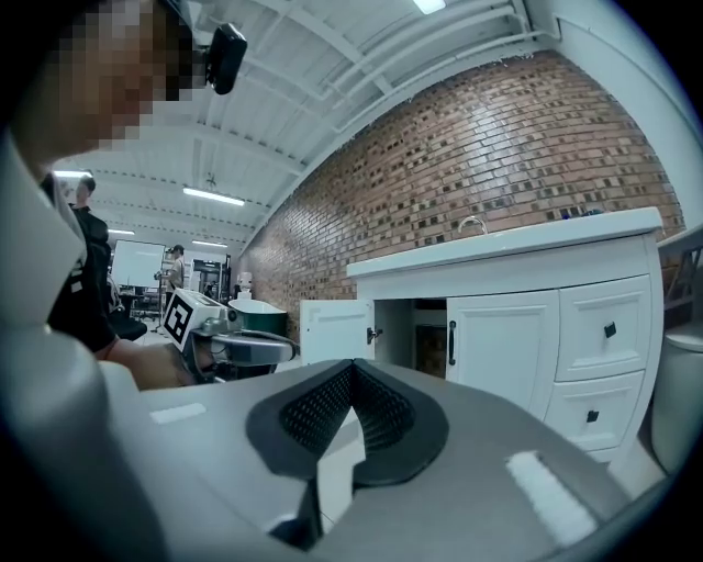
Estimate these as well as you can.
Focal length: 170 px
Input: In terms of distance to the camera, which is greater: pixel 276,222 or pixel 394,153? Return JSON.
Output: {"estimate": "pixel 276,222"}
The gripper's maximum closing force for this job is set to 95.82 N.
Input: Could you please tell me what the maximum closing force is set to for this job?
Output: The maximum closing force is set to 95.82 N.
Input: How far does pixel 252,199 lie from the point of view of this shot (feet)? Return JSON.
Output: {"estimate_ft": 10.0}
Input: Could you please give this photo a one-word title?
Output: Workshop
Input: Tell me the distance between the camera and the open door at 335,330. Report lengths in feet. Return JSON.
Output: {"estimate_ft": 1.6}
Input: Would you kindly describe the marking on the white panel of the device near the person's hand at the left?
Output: A black-and-white square fiducial-style marker
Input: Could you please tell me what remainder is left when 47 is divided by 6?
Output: The remainder is 5 when 47 is divided by 6.
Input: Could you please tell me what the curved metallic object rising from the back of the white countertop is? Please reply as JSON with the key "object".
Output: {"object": "faucet"}
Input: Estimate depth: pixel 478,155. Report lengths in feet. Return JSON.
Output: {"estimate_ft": 2.3}
